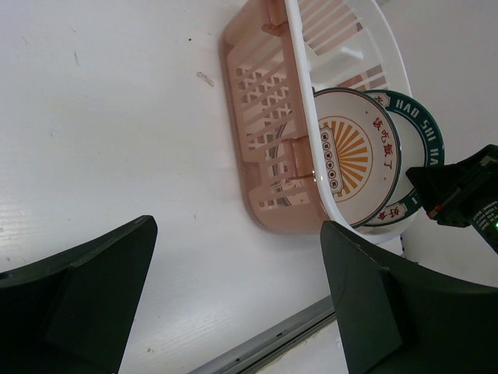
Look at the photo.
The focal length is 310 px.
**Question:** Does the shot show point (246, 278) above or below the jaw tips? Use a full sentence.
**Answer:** In the shot, point (246, 278) is below the jaw tips.

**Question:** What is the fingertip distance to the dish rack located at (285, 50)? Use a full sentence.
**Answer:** Measured at the fingertips, my distance to the dish rack is 26.8 centimetres.

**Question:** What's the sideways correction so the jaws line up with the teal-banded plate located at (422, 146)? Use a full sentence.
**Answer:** The lateral offset of the teal-banded plate located at (422, 146) from the gripper fingertips is 23.6 centimetres to the right.

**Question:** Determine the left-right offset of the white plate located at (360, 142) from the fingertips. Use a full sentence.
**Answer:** Measured left/right from the fingertips, the white plate located at (360, 142) sits 15.3 centimetres to the right.

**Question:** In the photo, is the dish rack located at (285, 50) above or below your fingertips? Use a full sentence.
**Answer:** In the photo, the dish rack located at (285, 50) is above the fingertips.

